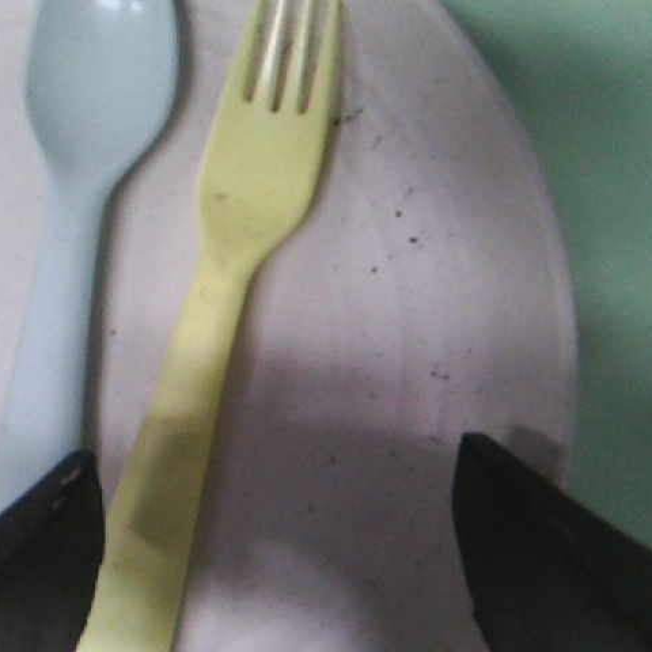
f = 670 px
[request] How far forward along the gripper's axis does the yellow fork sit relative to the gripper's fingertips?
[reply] 4cm
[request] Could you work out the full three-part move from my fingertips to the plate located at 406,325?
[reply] right: 3cm, up: 2cm, forward: 3cm
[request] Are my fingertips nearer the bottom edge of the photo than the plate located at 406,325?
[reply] yes
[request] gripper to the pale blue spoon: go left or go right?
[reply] left
